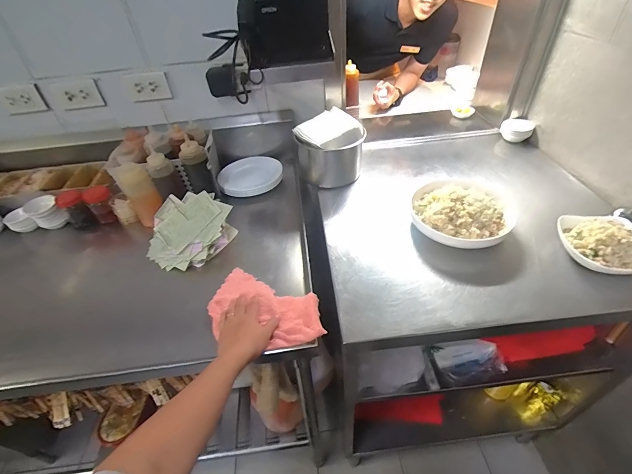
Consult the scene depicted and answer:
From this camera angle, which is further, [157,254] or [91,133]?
[91,133]

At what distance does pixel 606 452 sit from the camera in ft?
2.81

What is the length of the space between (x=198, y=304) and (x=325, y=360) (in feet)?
1.52

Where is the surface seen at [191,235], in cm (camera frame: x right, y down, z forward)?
(-29.0, -0.3, 75.8)

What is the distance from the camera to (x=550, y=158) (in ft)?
3.19

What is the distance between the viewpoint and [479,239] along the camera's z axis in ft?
2.21

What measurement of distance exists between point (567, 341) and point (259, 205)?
0.93m

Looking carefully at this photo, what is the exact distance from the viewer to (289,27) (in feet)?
2.17

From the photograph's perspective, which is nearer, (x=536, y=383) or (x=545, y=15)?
(x=545, y=15)

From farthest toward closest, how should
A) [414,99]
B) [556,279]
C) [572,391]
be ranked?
1. [414,99]
2. [572,391]
3. [556,279]

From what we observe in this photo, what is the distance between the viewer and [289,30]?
663 mm

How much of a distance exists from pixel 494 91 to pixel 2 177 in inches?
62.67

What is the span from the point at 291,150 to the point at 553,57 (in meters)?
0.79

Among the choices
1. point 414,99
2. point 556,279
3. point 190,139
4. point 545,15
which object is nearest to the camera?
point 556,279

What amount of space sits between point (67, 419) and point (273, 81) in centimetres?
82.3

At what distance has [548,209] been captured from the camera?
31.84 inches

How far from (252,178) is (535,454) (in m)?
1.35

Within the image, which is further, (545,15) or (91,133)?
(91,133)

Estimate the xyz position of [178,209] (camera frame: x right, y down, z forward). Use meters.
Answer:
(-0.335, -0.067, 0.789)

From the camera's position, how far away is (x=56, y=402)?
2.173ft

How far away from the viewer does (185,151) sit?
0.78 metres

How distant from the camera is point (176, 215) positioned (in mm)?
806

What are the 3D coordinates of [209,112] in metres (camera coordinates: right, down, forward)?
(-0.384, -0.450, 1.175)
